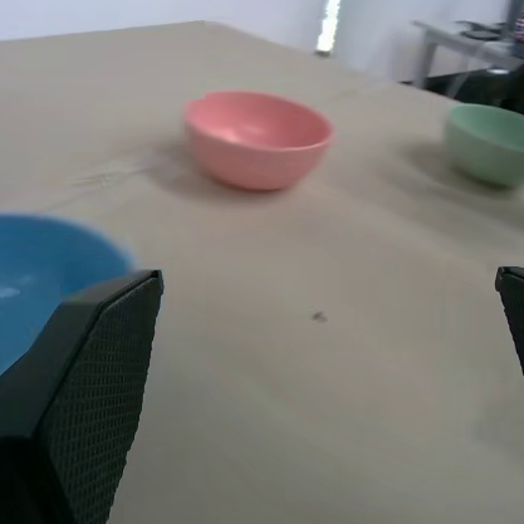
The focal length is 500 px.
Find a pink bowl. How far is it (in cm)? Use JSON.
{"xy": [278, 138], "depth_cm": 48.6}
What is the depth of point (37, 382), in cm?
6.1
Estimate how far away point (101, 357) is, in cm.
7.1
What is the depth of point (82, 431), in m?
0.066
